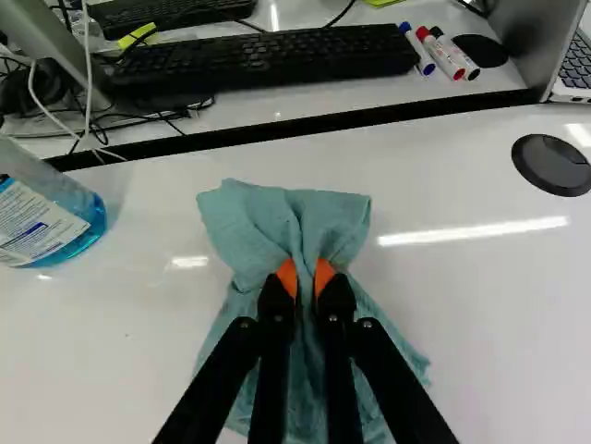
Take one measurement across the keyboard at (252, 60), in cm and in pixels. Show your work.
Physical span ≈ 42.6 cm
Edges: (112, 75), (411, 45)
Span in the image = √((411 − 112)² + (75 − 45)²) = 301 px
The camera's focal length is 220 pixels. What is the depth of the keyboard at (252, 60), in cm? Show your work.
Distance from the camera = focal length × physical span ÷ span in the image = 220 × 42.6 ÷ 301 = 31.1 cm
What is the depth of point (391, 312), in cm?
19.2
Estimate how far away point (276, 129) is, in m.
0.30
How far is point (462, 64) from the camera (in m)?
0.29
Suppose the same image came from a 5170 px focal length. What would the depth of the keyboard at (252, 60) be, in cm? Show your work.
Distance from the camera = focal length × physical span ÷ span in the image = 5170 × 42.6 ÷ 301 = 731.7 cm
